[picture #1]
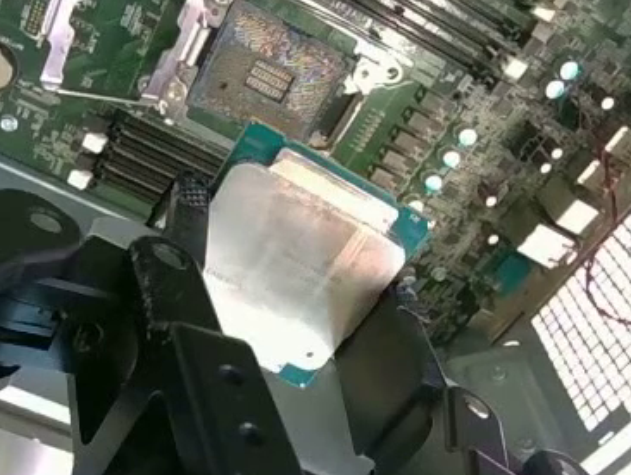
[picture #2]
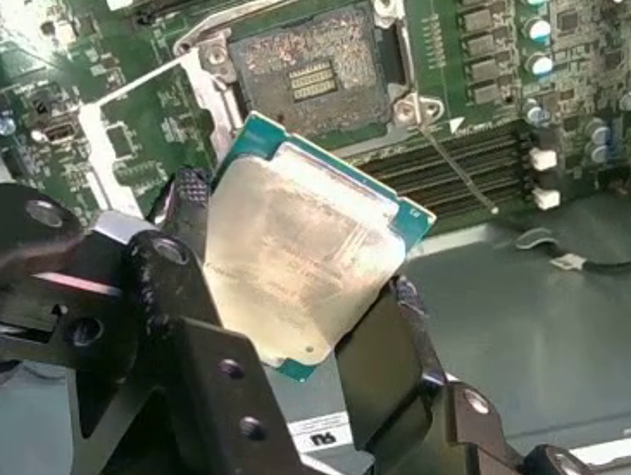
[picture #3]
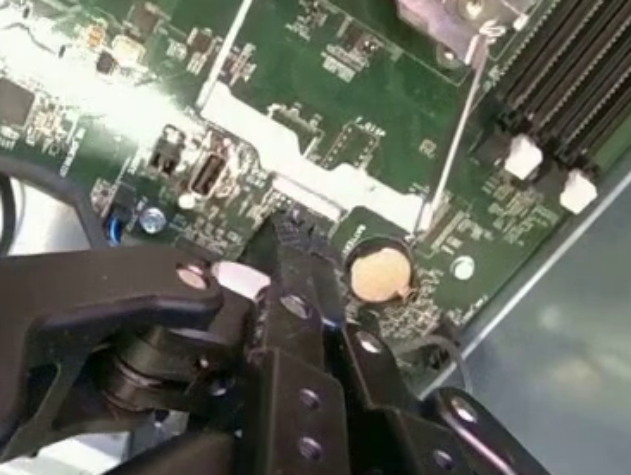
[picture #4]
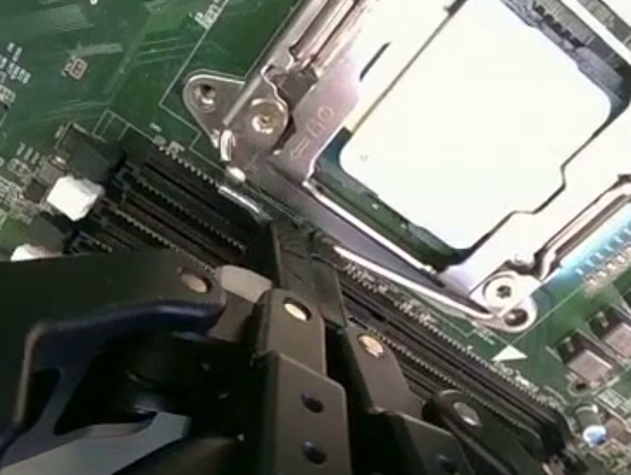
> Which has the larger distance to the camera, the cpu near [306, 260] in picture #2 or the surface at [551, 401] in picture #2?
surface at [551, 401] in picture #2
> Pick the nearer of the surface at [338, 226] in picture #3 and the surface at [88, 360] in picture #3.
surface at [88, 360] in picture #3
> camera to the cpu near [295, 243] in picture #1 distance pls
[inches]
5.7
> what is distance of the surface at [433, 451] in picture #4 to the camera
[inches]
3.7
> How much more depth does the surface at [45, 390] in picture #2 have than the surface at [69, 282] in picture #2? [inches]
8.5
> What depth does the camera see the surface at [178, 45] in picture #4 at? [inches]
5.6
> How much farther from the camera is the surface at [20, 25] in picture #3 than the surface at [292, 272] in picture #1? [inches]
1.4
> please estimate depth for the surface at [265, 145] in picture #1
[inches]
6.0
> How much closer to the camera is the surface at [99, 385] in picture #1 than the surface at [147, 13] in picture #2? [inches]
6.8
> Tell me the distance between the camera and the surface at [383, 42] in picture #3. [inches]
7.6
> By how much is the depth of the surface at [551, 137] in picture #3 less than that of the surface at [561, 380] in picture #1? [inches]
4.2
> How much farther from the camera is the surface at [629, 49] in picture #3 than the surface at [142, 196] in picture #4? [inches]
1.8
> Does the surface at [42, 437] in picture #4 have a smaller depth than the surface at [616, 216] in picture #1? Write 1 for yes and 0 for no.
1
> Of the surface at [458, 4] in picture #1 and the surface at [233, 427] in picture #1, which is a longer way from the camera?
surface at [458, 4] in picture #1
